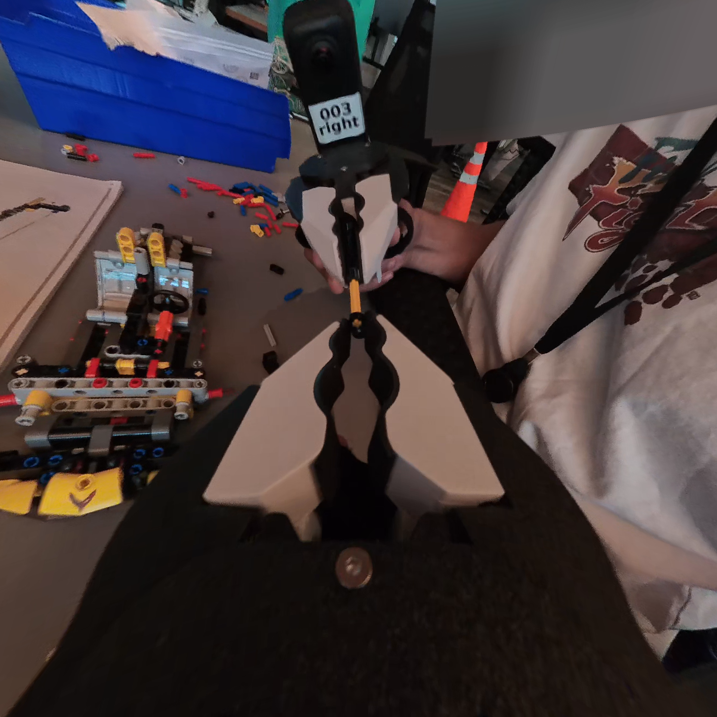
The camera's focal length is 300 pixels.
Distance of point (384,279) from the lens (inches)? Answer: 11.6 inches
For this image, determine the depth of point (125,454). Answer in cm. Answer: 14.7 centimeters
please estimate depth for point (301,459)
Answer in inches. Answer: 2.8 inches
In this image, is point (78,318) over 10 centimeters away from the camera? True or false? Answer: true
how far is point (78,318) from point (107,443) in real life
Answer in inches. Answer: 4.8 inches
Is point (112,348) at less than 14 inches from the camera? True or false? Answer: true
